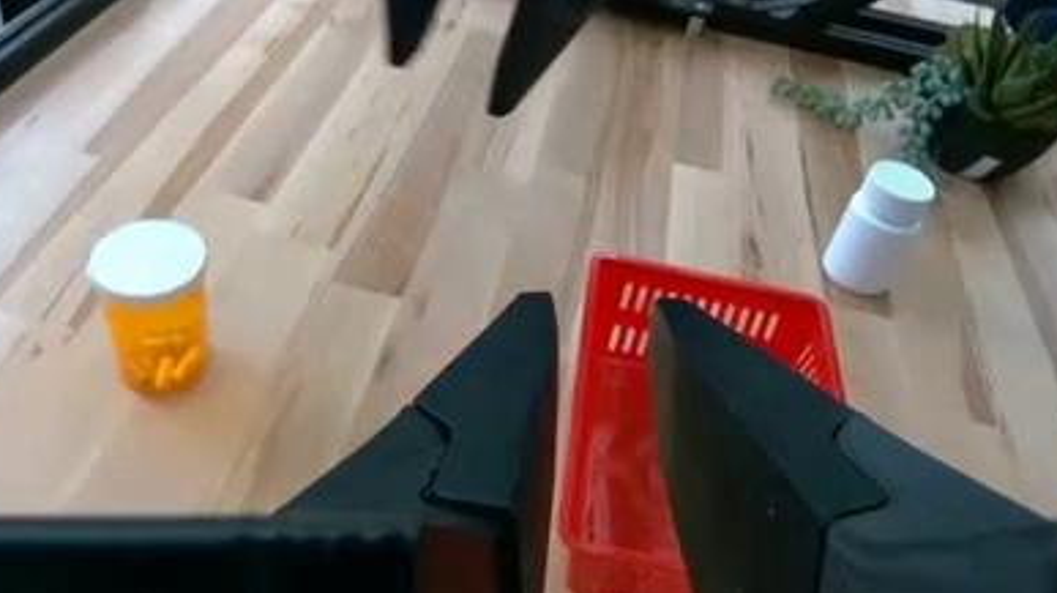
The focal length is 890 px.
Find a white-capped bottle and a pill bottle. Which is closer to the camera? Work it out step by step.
White-capped bottle: pixel (883, 222), depth ≈ 48.0 cm
Pill bottle: pixel (148, 255), depth ≈ 35.7 cm
Comparison: 35.7 < 48.0
Closer: pill bottle
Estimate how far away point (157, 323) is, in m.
0.354
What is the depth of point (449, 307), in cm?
45.2
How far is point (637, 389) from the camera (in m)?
0.428
